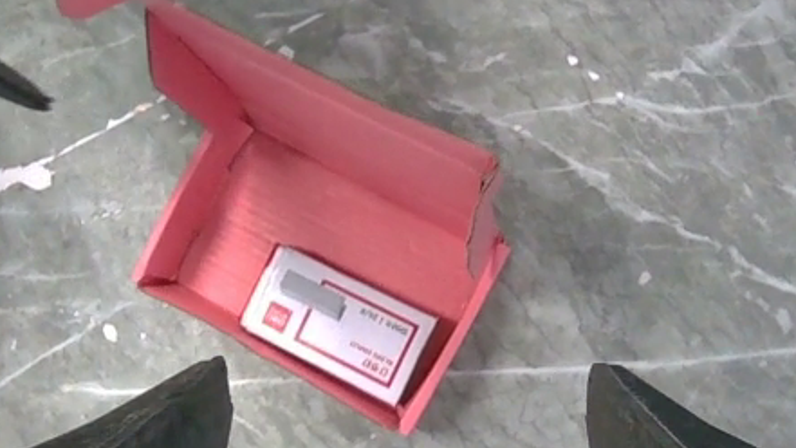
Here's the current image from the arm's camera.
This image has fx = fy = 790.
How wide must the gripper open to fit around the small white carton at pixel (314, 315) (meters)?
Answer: ~0.04 meters
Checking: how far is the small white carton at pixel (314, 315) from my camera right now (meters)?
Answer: ~0.31 meters
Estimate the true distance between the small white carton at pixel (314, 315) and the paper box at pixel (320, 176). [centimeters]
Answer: ~6 centimeters
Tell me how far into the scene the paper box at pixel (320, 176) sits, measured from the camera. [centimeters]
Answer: ~33 centimeters
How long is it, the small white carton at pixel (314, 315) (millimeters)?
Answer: ~72 millimeters
